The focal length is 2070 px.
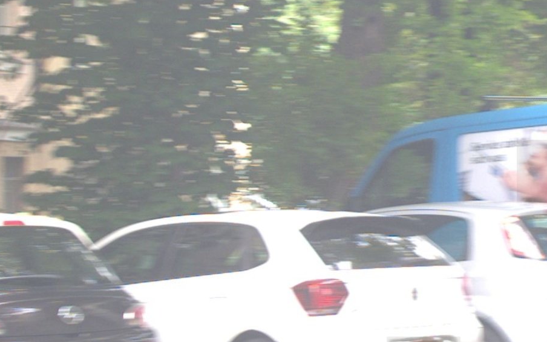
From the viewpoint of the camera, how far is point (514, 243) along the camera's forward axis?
14465 millimetres

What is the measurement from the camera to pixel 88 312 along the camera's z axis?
11.7 metres

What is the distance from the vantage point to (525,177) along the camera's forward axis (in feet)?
55.5

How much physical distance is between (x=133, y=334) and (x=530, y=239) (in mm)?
3639

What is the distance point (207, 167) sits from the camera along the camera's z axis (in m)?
17.8

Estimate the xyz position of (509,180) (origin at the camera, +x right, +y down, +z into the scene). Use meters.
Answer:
(1.95, 0.07, 17.07)

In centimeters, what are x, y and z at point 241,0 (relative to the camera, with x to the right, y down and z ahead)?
(-29, -151, 1846)

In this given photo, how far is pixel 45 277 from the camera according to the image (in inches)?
454

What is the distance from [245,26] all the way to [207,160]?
2732 mm

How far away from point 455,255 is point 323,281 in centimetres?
131

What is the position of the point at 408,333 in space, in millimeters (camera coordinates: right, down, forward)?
(843, 1008, 12886)

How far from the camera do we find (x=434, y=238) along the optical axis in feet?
44.9

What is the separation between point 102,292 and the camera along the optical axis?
11.8m

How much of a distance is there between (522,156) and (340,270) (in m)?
4.65

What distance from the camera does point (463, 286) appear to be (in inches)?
524

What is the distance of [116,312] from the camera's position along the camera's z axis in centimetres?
1184
